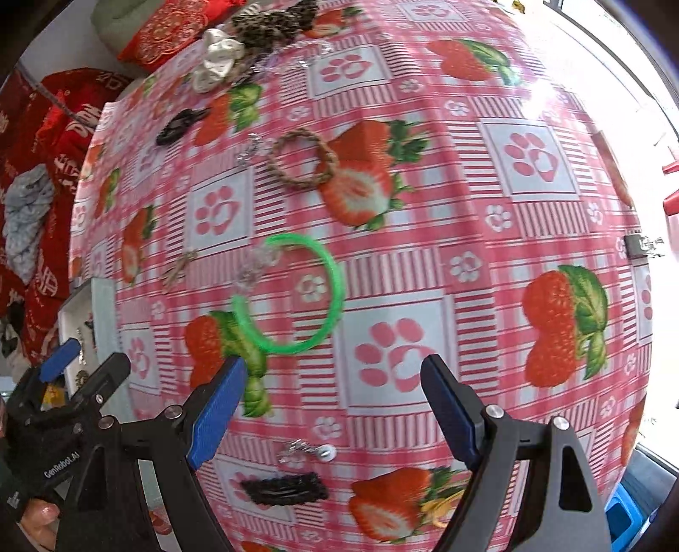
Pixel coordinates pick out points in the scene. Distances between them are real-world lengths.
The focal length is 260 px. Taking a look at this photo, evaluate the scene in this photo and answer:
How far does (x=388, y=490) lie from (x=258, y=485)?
0.106m

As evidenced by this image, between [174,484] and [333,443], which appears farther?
[333,443]

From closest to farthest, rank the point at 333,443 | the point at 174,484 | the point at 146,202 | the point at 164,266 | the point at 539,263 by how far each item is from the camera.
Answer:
the point at 174,484
the point at 539,263
the point at 333,443
the point at 164,266
the point at 146,202

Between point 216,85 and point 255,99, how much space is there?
0.255 feet

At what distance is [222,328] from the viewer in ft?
0.608

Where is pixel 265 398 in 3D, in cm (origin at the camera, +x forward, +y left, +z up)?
(17.2, 4.8, -7.8)

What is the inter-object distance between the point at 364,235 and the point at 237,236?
3.82 inches

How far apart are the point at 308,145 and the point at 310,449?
0.729 ft

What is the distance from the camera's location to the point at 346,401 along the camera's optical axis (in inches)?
6.15

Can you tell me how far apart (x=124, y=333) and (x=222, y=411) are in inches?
9.57

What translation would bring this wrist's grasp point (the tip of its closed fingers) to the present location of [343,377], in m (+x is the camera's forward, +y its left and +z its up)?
(0.028, -0.006, -0.018)

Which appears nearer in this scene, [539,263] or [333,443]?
[539,263]

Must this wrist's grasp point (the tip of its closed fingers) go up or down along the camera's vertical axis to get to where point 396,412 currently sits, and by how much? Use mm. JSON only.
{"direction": "down", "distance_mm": 40}

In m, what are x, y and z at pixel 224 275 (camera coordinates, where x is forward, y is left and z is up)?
(0.188, 0.083, 0.011)

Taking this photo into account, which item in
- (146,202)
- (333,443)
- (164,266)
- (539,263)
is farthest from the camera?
(146,202)

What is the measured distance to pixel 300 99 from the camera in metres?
0.185

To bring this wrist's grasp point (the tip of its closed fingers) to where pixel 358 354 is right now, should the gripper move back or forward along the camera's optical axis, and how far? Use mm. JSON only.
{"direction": "forward", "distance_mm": 27}

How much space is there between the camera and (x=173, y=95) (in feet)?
0.825

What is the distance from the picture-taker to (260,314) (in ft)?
0.580

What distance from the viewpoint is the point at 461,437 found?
0.066m

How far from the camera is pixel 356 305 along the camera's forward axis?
0.521ft

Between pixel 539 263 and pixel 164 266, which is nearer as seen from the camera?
pixel 539 263

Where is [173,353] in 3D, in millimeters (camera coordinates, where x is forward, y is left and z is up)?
(200, 143, -58)

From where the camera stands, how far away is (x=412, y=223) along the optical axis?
0.153m

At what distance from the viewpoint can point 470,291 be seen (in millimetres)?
140

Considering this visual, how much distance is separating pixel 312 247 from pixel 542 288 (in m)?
0.153

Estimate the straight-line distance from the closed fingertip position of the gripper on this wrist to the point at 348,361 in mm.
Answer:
31
